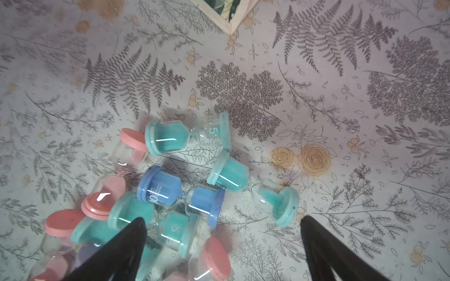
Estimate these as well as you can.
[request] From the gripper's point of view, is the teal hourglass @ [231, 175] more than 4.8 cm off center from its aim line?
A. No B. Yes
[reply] A
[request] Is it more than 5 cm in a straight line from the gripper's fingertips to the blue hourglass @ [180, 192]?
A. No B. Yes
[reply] B
